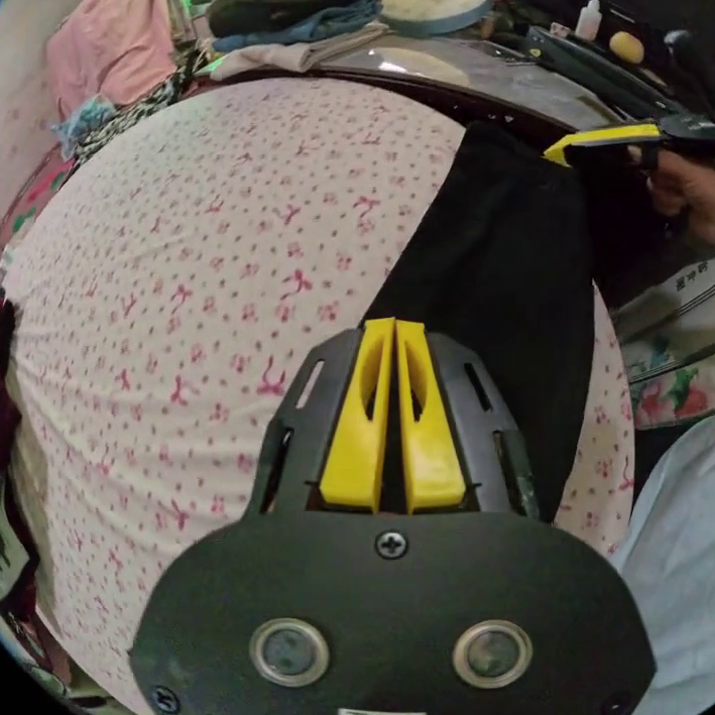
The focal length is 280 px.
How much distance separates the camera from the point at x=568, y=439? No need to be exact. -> 18 cm
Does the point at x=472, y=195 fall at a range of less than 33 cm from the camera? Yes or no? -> yes
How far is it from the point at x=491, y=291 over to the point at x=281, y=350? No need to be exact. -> 19 cm
